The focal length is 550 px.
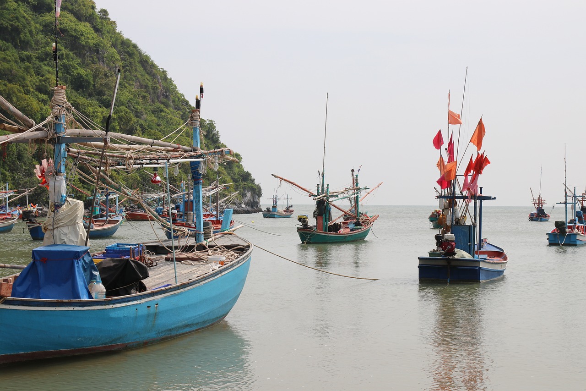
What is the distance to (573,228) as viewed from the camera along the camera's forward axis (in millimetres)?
41812

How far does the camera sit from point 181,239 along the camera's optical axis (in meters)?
17.6

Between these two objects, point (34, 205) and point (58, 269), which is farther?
point (34, 205)

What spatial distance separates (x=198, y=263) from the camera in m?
14.4

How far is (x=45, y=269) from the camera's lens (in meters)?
9.60

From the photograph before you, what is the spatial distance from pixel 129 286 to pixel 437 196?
13903 millimetres

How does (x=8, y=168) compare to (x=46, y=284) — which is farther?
(x=8, y=168)

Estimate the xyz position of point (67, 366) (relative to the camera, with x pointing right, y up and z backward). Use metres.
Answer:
(-4.04, -3.05, -9.92)

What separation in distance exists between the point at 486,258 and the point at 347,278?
573 cm

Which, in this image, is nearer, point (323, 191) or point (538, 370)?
point (538, 370)

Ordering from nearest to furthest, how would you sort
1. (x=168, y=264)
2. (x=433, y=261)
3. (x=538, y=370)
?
1. (x=538, y=370)
2. (x=168, y=264)
3. (x=433, y=261)

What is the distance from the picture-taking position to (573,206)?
42375 millimetres

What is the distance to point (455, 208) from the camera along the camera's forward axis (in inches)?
841

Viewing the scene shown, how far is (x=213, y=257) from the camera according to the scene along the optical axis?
49.5ft

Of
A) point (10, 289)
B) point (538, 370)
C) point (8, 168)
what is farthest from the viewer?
point (8, 168)

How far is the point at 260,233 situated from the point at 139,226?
14063 mm

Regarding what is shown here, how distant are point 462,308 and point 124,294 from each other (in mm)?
10809

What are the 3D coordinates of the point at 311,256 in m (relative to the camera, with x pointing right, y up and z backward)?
(1.08, -3.65, -33.22)

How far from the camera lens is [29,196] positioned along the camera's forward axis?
65.9 m

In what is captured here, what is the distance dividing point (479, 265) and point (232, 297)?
10227 millimetres

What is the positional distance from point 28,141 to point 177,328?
5.00m

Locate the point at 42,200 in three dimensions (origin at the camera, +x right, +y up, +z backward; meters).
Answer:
(-30.22, -0.61, -67.00)

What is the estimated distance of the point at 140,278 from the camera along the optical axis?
1082cm
